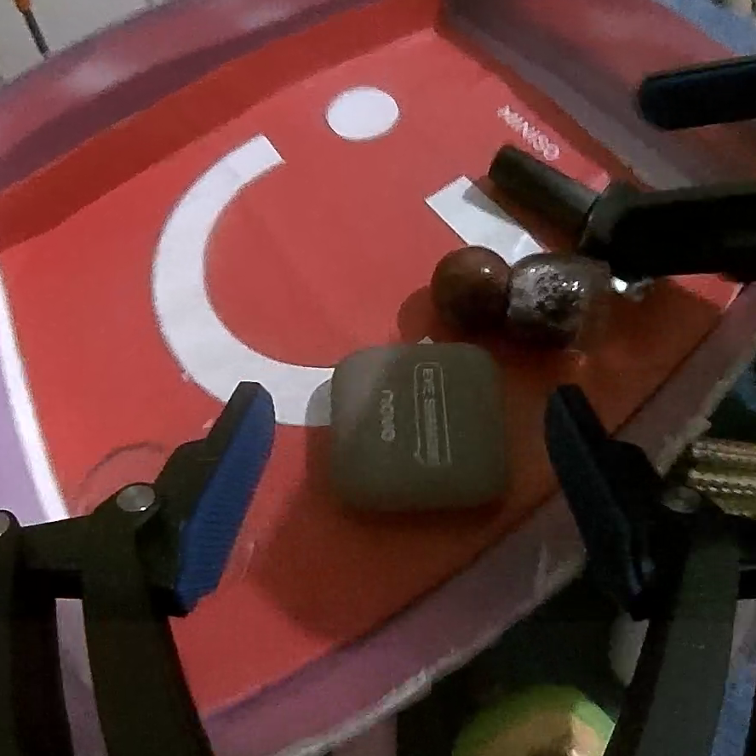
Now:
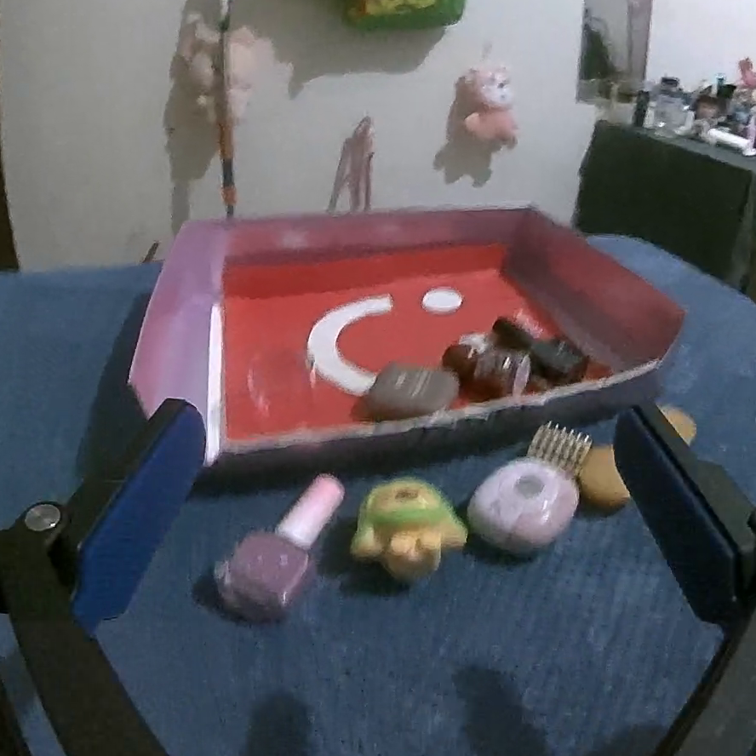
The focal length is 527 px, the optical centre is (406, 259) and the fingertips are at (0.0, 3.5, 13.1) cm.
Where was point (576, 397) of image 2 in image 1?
[736, 365]
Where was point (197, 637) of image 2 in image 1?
out of view
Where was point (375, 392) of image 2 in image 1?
[349, 457]
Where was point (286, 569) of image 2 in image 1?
out of view
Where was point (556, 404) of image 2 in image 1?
[704, 394]
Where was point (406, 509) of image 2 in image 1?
out of view
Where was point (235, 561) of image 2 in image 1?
out of view
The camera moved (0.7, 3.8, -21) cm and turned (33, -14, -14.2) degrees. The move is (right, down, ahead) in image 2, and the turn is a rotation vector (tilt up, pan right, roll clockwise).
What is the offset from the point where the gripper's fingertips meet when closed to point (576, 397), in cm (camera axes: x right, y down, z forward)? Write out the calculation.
Same point in image 1: (736, 365)
Lens distortion: noticeable, but triangulation still works here
With the camera's turn undone = (736, 365) rotated by (-33, 14, 14.2) degrees = (1096, 1089)
Disparity in y = 1089 - 397 = 692 px
Pixels from centre = 1089 - 259 = 830 px
Depth = (focal length * move down - pixels from centre * move ahead) / disparity = (527 * 3.8 - 830 * (-21)) / 692 = (2002.6 - (-17430)) / 692 = 19432.6 / 692 = 28.1 cm
Right of the camera ≈ 9.7 cm
Down from the camera ≈ 7.8 cm
From the fingertips = (right, down, depth) - fingertips = (9.7, 7.8, 28.1) - (0.0, 3.5, 13.1) = (9.7, 4.3, 15.0) cm
Between the fingers? no
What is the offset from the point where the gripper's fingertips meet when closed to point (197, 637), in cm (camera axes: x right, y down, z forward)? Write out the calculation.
Same point in image 1: out of view, so can't triangulate
Depth ≈ 15.6 cm
Right of the camera ≈ -8.3 cm
Down from the camera ≈ 15.0 cm
From the fingertips = (right, down, depth) - fingertips = (-8.3, 15.0, 15.6) - (0.0, 3.5, 13.1) = (-8.3, 11.5, 2.5) cm
Between the fingers? no
